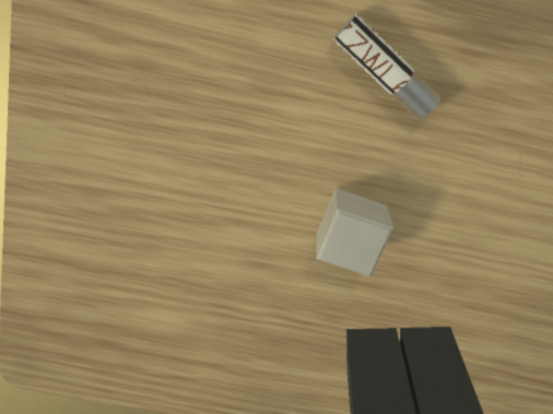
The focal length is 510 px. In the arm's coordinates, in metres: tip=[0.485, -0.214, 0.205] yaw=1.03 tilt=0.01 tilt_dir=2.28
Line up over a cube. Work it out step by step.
Cube: at (353, 233)
Going straight down, the gripper lands at: (358, 173)
Offset right in the image ≈ -0.004 m
Offset up in the image ≈ -0.018 m
Image right, in the arm's axes = (cos(yaw), sin(yaw)) = (cos(1.03), sin(1.03)) = (0.515, 0.857)
Image up, in the arm's axes = (-sin(yaw), cos(yaw)) = (-0.857, 0.515)
Move = offset right × image right + offset up × image up = -0.004 × (0.515, 0.857) + (-0.018) × (-0.857, 0.515) = (0.013, -0.013) m
Goal = tip + move = (0.485, -0.214) + (0.013, -0.013) = (0.498, -0.227) m
Length of the move = √(0.013² + (-0.013)²) = 0.018 m
Lined up already (within 0.02 m)? 0.018 < 0.02, so yes
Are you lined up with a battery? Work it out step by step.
Battery: at (387, 67)
Going straight down, the gripper lands at: (358, 173)
Offset right in the image ≈ 0.010 m
Offset up in the image ≈ 0.051 m
Image right, in the arm's axes = (cos(yaw), sin(yaw)) = (cos(1.03), sin(1.03)) = (0.515, 0.857)
Image up, in the arm's axes = (-sin(yaw), cos(yaw)) = (-0.857, 0.515)
Move = offset right × image right + offset up × image up = 0.010 × (0.515, 0.857) + 0.051 × (-0.857, 0.515) = (-0.039, 0.035) m
Goal = tip + move = (0.485, -0.214) + (-0.039, 0.035) = (0.446, -0.179) m
Length of the move = √((-0.039)² + 0.035²) = 0.052 m
Lined up (within 0.02 m)? 0.052 ≥ 0.02, so no
